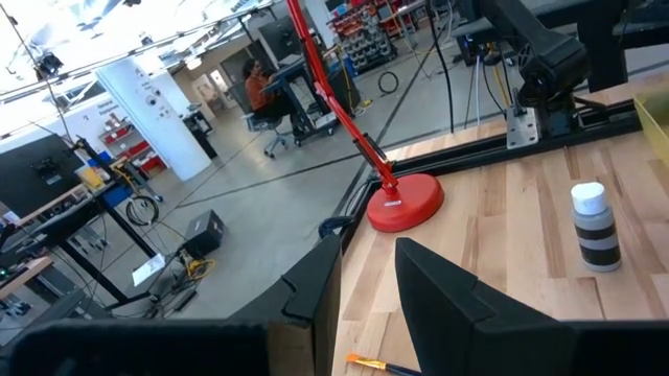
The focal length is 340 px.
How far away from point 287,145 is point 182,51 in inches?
94.57

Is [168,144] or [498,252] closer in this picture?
[498,252]

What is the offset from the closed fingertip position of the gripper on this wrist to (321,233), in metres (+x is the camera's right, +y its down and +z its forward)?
(-0.042, 0.065, 0.563)

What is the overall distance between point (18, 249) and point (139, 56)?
3.74 m

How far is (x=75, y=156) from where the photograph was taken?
2.56m

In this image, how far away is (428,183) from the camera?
62.0 centimetres

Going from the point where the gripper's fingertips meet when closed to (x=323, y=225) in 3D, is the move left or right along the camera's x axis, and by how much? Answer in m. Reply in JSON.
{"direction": "left", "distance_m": 0.038}

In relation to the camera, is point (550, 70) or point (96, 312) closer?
point (550, 70)

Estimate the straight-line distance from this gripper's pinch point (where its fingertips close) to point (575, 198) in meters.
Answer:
0.32

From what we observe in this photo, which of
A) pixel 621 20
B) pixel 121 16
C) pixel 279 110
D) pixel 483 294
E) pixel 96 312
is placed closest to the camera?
pixel 483 294

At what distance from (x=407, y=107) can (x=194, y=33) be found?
369.1 cm

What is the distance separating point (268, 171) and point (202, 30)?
2823 millimetres

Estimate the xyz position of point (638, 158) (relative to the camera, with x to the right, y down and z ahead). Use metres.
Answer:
(0.414, -0.045, 0.461)

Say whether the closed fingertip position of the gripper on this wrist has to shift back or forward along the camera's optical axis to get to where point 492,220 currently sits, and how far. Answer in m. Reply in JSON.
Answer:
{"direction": "forward", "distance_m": 0.389}

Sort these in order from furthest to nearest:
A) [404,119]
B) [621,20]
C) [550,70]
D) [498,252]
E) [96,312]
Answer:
[404,119] → [96,312] → [621,20] → [550,70] → [498,252]

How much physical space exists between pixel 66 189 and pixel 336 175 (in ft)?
6.89

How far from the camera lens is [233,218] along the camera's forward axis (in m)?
3.50

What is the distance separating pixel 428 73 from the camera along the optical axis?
4522 mm

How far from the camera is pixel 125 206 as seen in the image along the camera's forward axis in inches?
116.74

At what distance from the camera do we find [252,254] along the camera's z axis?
266.3cm

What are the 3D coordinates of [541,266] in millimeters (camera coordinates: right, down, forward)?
(242, 90, 397)

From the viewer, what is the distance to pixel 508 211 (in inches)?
19.67

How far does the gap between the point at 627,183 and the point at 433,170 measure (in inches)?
12.10

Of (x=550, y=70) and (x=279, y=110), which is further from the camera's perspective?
(x=279, y=110)

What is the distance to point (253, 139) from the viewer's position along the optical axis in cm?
579.3

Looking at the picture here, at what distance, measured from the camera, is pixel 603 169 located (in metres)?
0.47

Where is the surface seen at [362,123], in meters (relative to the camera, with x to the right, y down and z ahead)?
(0.296, -0.806, 4.054)
